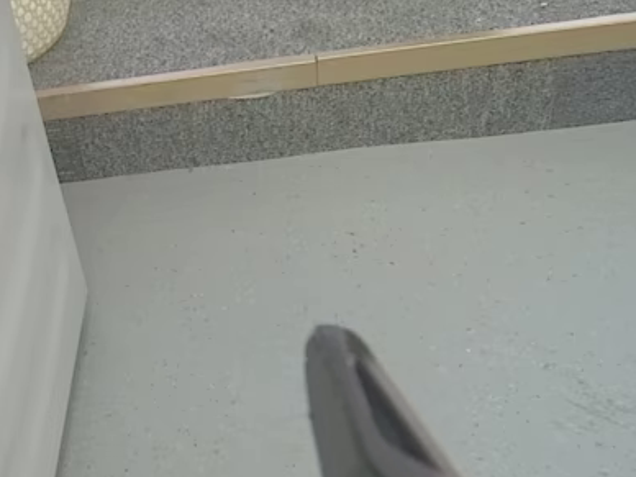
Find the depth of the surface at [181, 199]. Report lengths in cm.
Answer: That's 90.0 centimeters.
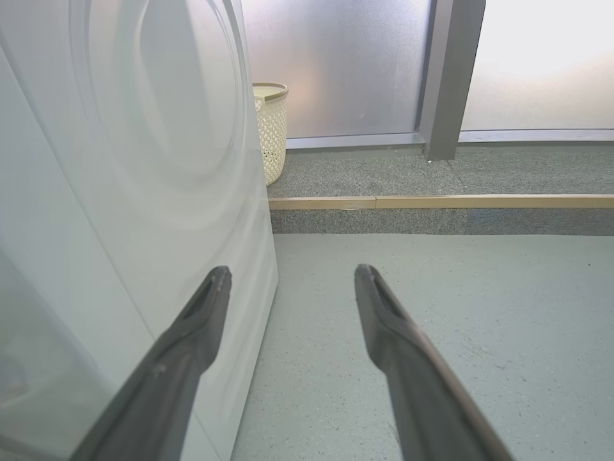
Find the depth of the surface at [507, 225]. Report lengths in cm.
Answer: That's 87.8 centimeters.
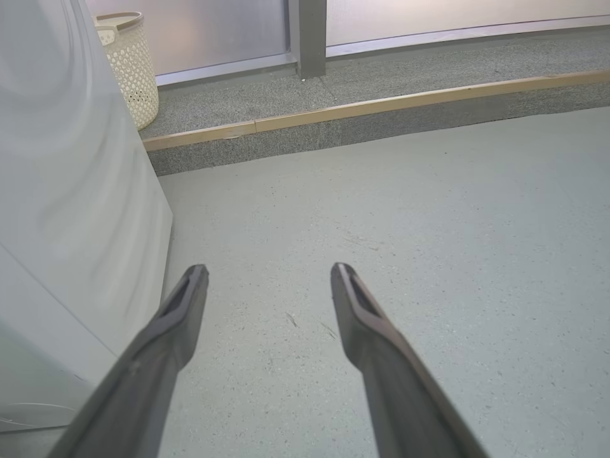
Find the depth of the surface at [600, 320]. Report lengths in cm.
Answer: That's 56.2 centimeters.
